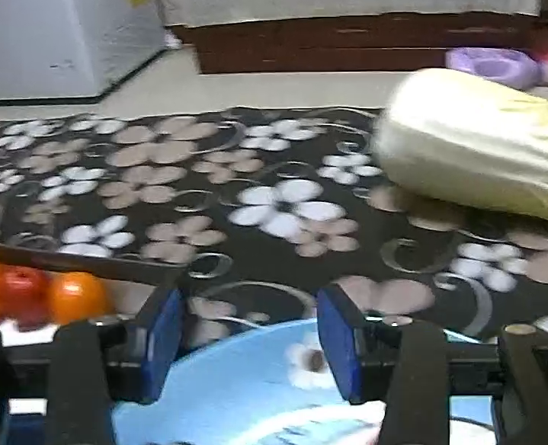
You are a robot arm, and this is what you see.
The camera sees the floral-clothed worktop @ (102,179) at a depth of 19.2 in.
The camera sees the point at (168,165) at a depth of 19.3 in.
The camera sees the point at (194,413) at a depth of 9.8 in.
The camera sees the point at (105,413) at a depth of 2.7 in.
